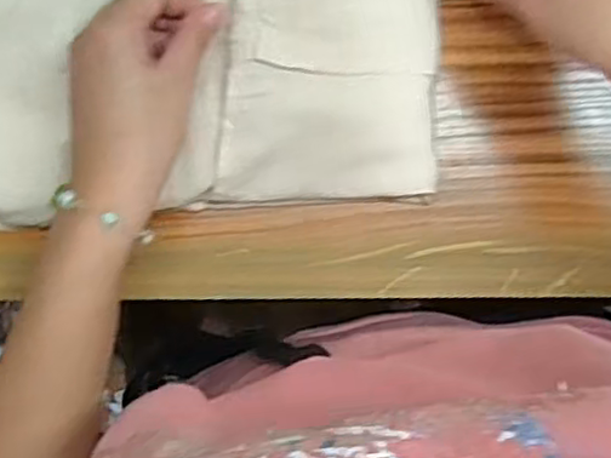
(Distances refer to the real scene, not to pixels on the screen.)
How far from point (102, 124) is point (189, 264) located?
112 mm

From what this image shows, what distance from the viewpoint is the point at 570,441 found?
23.2cm

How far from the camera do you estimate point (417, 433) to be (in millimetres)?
247

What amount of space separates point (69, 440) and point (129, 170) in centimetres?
12.7

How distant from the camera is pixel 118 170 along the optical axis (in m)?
0.365

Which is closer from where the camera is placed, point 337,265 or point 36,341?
point 36,341

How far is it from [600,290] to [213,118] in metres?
0.240

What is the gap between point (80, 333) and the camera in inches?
13.69

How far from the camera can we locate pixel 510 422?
0.798ft

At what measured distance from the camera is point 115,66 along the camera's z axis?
0.373m

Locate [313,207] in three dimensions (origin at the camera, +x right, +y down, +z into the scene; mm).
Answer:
(3, -12, 479)

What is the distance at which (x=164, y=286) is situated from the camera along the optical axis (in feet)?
1.457

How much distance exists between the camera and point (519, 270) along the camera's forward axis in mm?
474

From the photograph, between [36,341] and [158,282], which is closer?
[36,341]

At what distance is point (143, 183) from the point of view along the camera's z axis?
0.366m

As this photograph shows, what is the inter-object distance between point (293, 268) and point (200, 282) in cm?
5.7

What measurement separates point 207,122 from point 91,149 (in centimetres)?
7.5

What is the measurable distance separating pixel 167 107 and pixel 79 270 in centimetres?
8.9

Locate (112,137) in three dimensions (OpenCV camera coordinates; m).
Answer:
(-0.092, -0.043, 0.370)

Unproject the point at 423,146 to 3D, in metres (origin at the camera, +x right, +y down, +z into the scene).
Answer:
(0.063, -0.045, 0.454)
